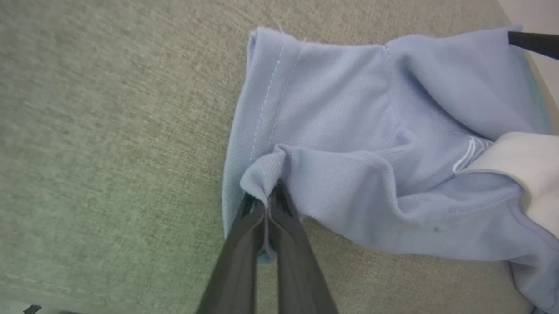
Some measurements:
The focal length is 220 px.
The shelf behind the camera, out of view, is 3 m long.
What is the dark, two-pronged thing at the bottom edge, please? A gripper's fingers.
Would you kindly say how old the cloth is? Sorry, the photo can't show its age.
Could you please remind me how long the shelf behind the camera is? The shelf behind the camera is 3 m long.
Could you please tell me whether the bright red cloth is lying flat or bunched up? It's bunched up, but light blue, not red.
How far from the camera would you say the spot seen at [264, 175] is? Roughly is fine. 8 cm
